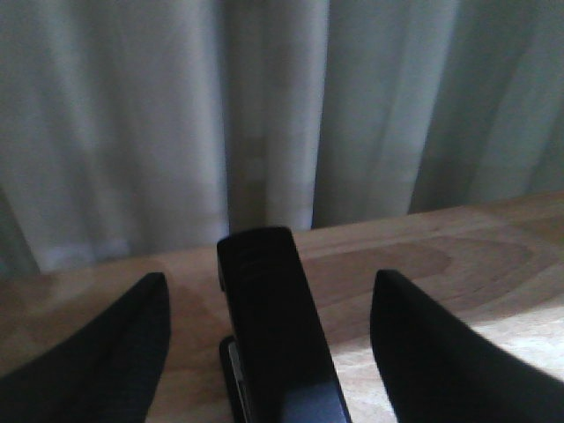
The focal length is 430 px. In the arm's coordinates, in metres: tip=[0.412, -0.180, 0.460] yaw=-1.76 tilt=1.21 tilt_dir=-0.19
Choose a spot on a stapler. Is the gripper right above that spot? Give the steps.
Stapler: at (275, 335)
Going straight down, the gripper lands at: (268, 400)
Gap right in the image ≈ 0.004 m
Gap up in the image ≈ 0.023 m
Image right, in the arm's axes = (cos(yaw), sin(yaw)) = (cos(-1.76), sin(-1.76)) = (-0.188, -0.982)
Image up, in the arm's axes = (-sin(yaw), cos(yaw)) = (0.982, -0.188)
Move = gap right · image right + gap up · image up = 0.004 · (-0.188, -0.982) + 0.023 · (0.982, -0.188) = (0.022, -0.008) m
New position = tip + move = (0.412, -0.180) + (0.022, -0.008) = (0.434, -0.188) m
Distance to move = √(0.022² + (-0.008)²) = 0.023 m
Lined up (within 0.02 m)? 0.023 ≥ 0.02, so no
